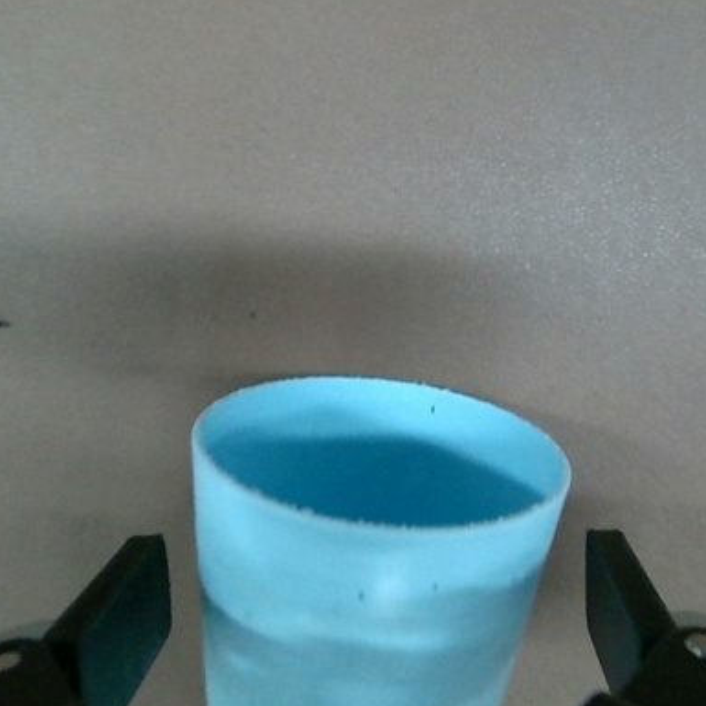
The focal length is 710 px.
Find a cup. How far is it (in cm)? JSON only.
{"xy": [375, 580], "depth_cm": 11.7}
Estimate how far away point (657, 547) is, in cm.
17.7
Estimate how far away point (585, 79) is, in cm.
17.1
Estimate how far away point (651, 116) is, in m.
0.17
